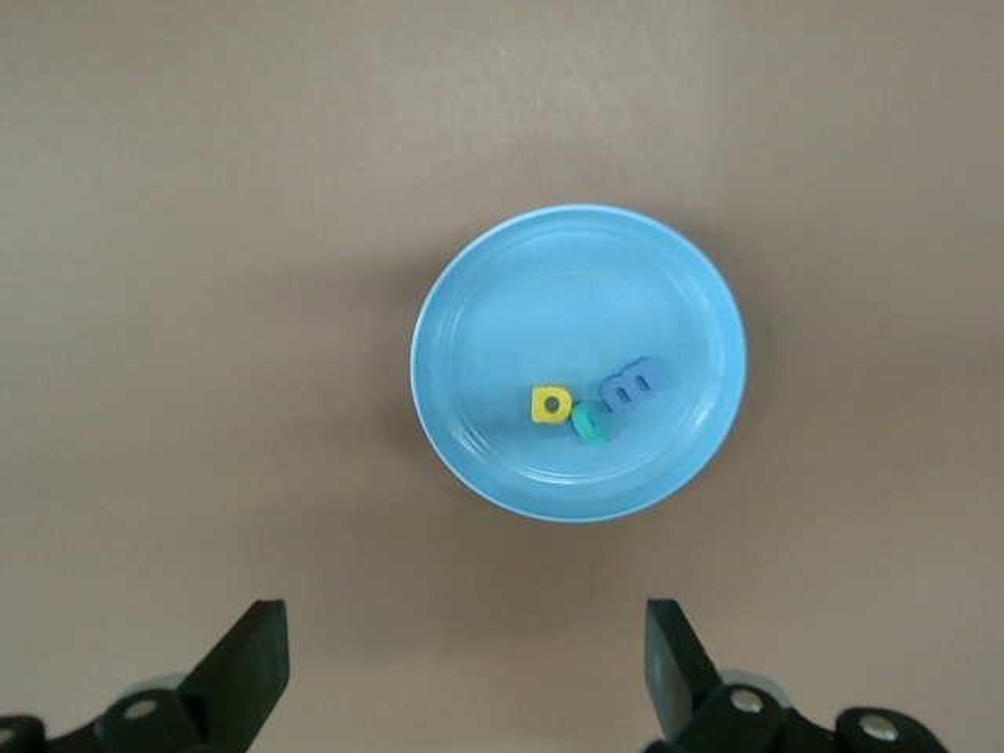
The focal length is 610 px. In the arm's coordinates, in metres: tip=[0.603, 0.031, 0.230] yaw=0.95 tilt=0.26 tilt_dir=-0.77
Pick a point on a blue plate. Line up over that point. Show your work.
Blue plate: pixel (567, 294)
Where the gripper would land: (503, 359)
Gap right in the image ≈ 0.040 m
Gap up in the image ≈ 0.039 m
Image right, in the arm's axes = (cos(yaw), sin(yaw)) = (cos(0.95), sin(0.95)) = (0.582, 0.813)
Image up, in the arm's axes = (-sin(yaw), cos(yaw)) = (-0.813, 0.582)
Move = gap right * image right + gap up * image up = 0.040 * (0.582, 0.813) + 0.039 * (-0.813, 0.582) = (-0.008, 0.055) m
Target = tip + move = (0.603, 0.031) + (-0.008, 0.055) = (0.595, 0.086) m
Length of the move = sqrt((-0.008)^2 + 0.055^2) = 0.056 m
Lined up already (within 0.02 m)? 0.056 >= 0.02, so no
